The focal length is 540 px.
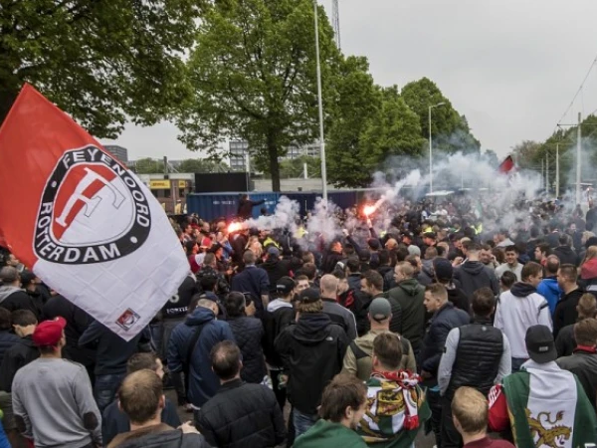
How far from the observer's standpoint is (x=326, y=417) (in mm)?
2894

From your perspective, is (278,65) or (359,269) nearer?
(359,269)

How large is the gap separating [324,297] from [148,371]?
107 inches

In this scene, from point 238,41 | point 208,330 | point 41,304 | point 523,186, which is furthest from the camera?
point 523,186

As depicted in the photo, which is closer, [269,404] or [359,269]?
[269,404]

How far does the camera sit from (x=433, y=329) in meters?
4.85

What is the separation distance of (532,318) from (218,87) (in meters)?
24.0

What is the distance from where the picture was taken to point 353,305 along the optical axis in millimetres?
6869

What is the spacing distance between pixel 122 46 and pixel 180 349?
10439 millimetres

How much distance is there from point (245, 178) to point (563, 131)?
60411 millimetres

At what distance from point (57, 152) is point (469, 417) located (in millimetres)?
4068

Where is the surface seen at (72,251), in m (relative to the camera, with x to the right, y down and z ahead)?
(-1.87, 0.23, 4.62)

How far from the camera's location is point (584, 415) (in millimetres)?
3496

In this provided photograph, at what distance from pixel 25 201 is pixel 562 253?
8096mm

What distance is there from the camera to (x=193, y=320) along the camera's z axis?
201 inches

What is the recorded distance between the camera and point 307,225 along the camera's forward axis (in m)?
19.2

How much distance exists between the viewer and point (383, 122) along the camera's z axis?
47669mm

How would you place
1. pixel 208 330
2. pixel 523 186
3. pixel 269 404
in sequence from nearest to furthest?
pixel 269 404, pixel 208 330, pixel 523 186

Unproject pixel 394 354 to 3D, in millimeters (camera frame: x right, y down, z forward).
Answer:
(629, 855, 3522)

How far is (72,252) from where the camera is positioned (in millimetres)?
4615

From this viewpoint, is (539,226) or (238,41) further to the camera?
(238,41)

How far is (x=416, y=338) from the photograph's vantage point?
5.79 meters

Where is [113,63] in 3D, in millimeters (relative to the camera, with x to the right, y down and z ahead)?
(-4652, -4066, 14058)
